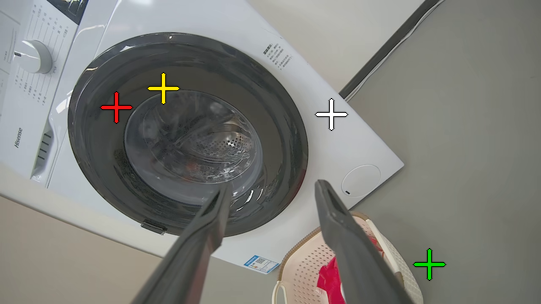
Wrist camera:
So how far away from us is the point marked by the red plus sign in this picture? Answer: 0.405 m
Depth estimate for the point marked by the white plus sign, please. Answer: 0.486 m
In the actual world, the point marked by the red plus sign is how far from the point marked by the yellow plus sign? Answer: 0.107 m
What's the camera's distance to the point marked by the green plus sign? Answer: 0.441 m
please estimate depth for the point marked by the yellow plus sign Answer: 0.394 m
